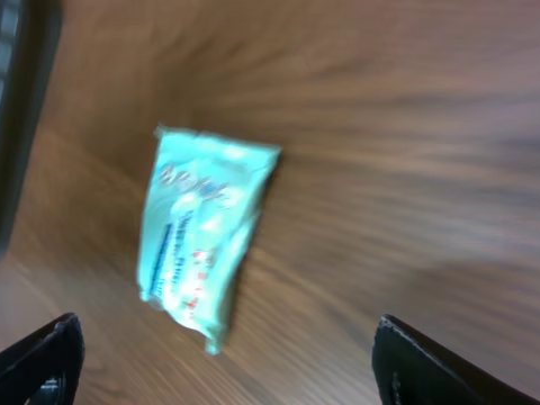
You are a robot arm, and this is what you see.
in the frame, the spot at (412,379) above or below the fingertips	below
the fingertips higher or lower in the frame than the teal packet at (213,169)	lower
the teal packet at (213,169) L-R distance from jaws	0.9cm left
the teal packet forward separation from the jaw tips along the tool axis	13.5cm
